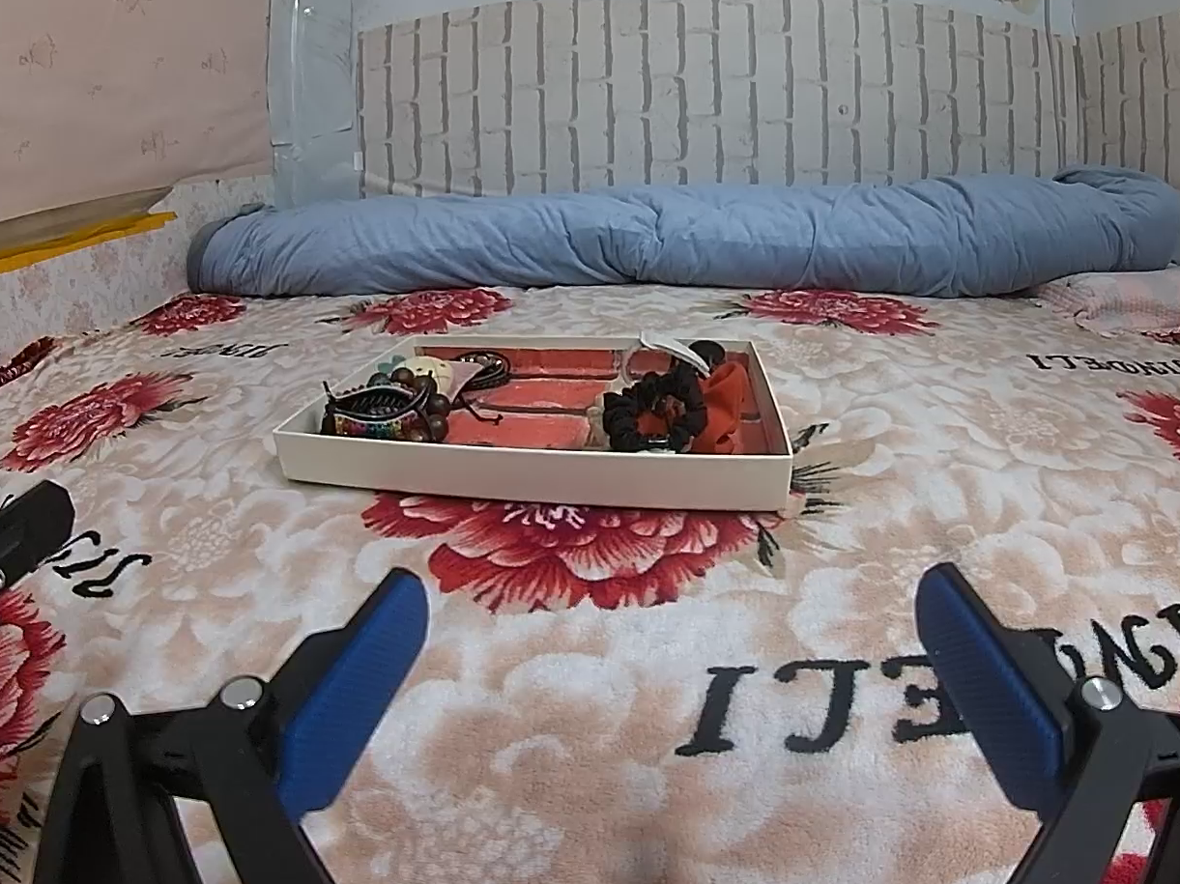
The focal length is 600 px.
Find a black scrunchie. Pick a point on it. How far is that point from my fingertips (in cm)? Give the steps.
Where the fingertips would meet: pixel (673, 557), depth ≈ 12.9 cm
Black scrunchie: pixel (675, 398), depth ≈ 36.1 cm
Ahead = object depth - fingertip depth = 36.1 - 12.9 = 23.2 cm
Right of the fingertips ≈ 0.3 cm
Down from the fingertips ≈ -3.3 cm
Distance = √(ahead² + right² + down²) = √(23.2² + 0.3² + (-3.3)²) = 23.4 cm
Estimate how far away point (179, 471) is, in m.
0.336
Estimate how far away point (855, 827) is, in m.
0.141
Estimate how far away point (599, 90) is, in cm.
122.4
